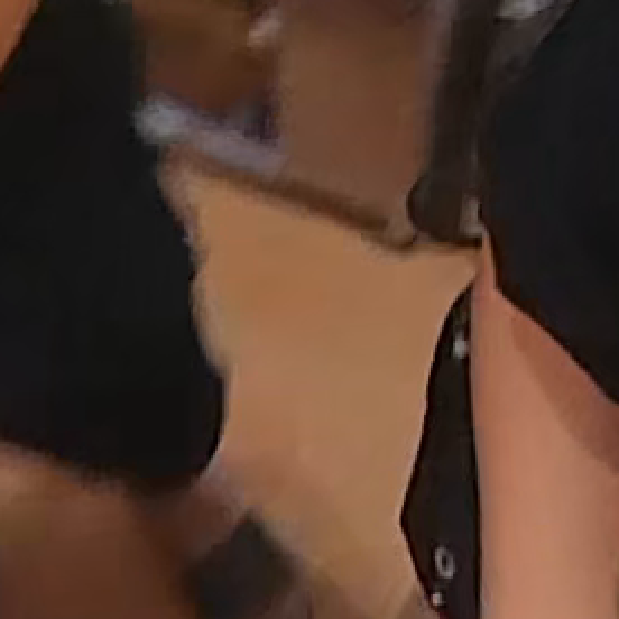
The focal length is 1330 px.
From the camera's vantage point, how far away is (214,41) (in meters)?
1.488

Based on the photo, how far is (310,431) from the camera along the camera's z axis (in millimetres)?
1491

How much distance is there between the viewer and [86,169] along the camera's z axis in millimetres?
1525

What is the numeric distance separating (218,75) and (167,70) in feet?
0.199

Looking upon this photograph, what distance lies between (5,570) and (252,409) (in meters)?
0.311

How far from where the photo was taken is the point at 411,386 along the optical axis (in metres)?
1.547

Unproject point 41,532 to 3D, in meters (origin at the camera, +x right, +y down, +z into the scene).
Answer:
(-0.270, 0.222, 1.372)

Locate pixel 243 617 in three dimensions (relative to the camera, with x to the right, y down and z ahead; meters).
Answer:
(-0.067, 0.307, 1.388)

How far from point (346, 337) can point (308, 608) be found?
1.046 ft

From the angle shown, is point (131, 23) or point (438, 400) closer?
point (438, 400)

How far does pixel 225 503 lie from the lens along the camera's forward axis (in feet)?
4.725

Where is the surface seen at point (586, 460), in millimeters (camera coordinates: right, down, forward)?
(88, 47, 435)

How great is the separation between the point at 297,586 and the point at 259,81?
1.841 feet

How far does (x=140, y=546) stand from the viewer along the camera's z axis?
139.9 cm

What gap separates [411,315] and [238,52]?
371mm

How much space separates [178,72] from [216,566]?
54.5 cm

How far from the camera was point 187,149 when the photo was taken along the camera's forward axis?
1580 millimetres

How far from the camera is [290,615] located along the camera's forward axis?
140.0 centimetres

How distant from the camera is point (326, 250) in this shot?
1.607m

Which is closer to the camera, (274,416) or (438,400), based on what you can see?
(438,400)
